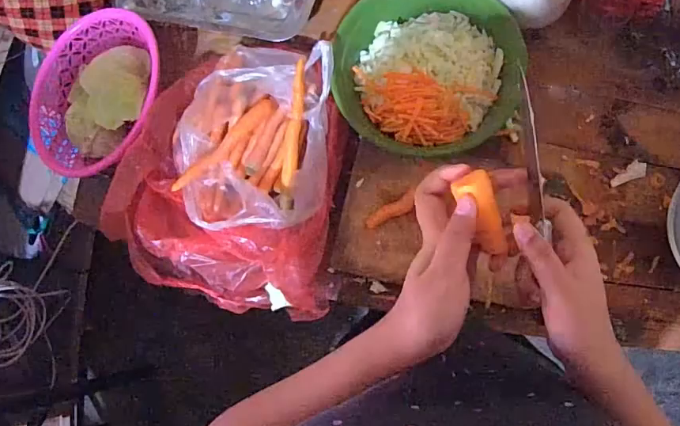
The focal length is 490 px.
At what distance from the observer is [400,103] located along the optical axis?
57.6cm

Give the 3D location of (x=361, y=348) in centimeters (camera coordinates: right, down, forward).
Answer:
(1.3, 10.0, 35.0)

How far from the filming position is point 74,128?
0.670 meters

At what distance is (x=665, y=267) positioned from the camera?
1.798 feet

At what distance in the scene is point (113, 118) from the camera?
0.627 m

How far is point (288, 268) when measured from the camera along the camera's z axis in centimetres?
61.4

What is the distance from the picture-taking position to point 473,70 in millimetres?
586

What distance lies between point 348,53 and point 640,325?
0.534 metres

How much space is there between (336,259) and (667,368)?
1.130 metres

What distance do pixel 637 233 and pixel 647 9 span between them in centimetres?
32.0

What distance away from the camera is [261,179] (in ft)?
2.089

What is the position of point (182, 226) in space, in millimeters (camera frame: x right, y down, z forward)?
(-233, 24, 691)

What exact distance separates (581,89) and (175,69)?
2.056ft

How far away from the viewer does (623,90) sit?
0.572 m

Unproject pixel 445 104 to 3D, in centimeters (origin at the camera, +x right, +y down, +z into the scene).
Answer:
(12.7, -13.1, 56.9)

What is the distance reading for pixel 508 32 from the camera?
55.7 centimetres
